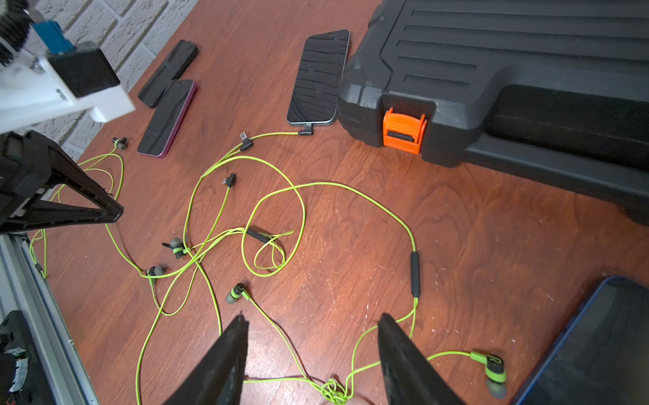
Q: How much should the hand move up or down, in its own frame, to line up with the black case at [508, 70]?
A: Go 0.092 meters up.
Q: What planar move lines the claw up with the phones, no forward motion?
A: Shift it 0.003 meters right and 0.087 meters up.
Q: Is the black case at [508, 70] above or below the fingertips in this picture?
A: The black case at [508, 70] appears above the fingertips in the picture.
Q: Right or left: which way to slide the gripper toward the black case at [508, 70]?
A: Right.
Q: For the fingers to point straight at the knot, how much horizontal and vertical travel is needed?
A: Roughly 0.016 meters right and 0.136 meters down.
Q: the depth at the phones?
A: The camera is 0.312 meters from the phones.
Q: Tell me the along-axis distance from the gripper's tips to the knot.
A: The knot is 0.044 meters ahead.
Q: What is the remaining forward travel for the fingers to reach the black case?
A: Around 0.121 meters forward.
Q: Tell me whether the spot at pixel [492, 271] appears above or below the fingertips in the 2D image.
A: In the 2D image, the spot at pixel [492, 271] is above the fingertips.
